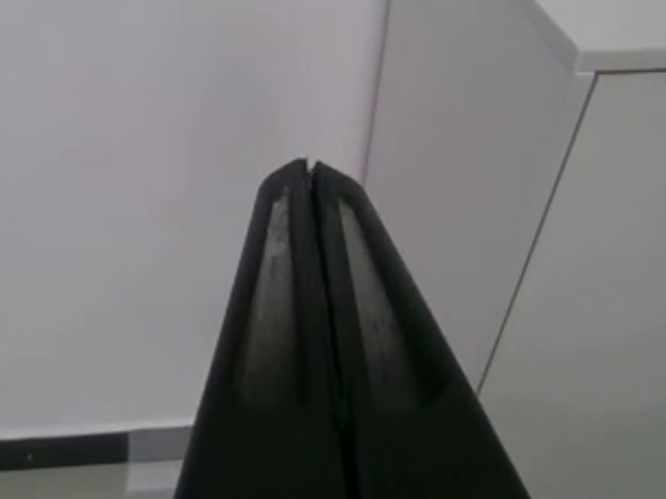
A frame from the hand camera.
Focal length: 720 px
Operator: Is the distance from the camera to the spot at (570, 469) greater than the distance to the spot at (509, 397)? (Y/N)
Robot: Y
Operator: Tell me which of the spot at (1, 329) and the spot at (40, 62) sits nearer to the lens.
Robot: The spot at (40, 62)
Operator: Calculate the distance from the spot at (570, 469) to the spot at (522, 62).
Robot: Approx. 343 millimeters
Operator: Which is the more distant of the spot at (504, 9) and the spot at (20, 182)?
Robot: The spot at (20, 182)
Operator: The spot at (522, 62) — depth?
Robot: Approx. 349 millimeters
